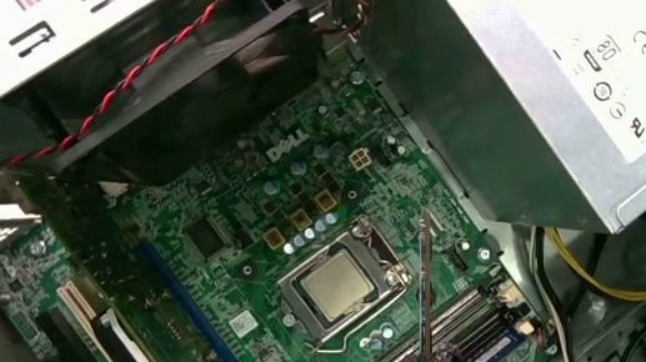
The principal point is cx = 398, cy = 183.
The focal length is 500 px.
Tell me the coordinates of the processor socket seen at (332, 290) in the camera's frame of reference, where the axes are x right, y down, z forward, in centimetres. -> [-3.8, 6.2, 28.7]
